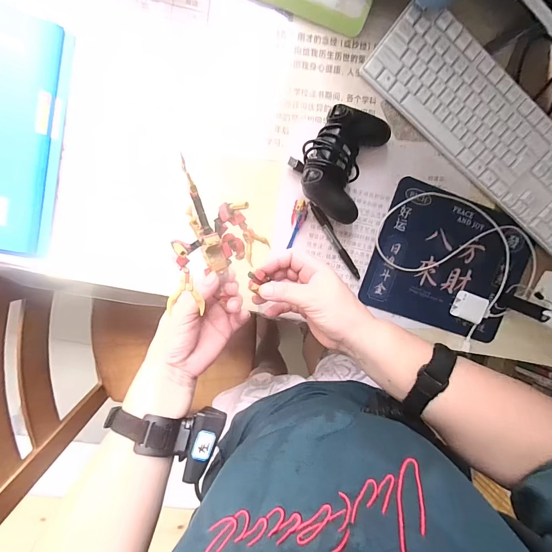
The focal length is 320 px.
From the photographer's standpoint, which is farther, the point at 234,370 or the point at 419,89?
the point at 234,370

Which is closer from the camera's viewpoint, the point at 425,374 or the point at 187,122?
the point at 425,374

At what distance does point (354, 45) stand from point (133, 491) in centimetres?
60.1

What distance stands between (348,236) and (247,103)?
0.252 metres

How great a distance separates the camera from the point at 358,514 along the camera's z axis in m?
0.214

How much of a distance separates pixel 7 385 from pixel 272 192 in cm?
55.7

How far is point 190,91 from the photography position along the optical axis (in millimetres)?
475

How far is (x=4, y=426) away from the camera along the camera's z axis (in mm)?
530

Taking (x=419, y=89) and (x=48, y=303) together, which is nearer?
(x=419, y=89)

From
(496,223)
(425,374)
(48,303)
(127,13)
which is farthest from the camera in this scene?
(48,303)

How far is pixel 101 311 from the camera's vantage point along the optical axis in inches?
33.25

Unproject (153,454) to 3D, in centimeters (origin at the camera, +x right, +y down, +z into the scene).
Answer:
(-11.3, 16.5, 29.1)

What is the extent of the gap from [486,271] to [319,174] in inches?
13.26

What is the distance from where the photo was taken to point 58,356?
744mm

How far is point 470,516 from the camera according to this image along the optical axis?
0.197 m

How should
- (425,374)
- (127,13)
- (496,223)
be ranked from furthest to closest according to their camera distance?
(496,223), (127,13), (425,374)

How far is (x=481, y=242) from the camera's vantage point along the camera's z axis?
516 mm

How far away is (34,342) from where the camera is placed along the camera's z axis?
0.599m

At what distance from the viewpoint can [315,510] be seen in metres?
0.229

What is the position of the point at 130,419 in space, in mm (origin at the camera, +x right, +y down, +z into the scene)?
(-137, 135, 296)

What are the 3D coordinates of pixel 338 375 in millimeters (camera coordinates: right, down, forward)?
(114, 182, 578)

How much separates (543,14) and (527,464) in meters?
0.508

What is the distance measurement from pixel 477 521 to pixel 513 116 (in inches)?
19.94
